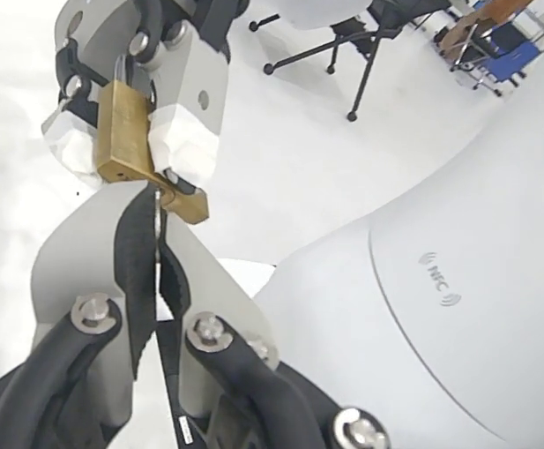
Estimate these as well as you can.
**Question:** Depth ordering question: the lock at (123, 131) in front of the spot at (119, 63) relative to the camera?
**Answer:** Yep.

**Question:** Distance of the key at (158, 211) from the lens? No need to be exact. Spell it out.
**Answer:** One hundred twenty-one millimetres.

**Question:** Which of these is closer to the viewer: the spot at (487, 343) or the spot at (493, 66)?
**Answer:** The spot at (487, 343).

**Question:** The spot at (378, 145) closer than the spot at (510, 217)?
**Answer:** Nope.

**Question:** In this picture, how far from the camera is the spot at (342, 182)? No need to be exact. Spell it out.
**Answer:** Two thousand two hundred forty-five millimetres.

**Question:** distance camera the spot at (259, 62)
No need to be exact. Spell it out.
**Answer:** Two thousand four hundred thirty-four millimetres.

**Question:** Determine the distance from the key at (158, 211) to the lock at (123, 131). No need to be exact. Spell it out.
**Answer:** Twenty-five millimetres.

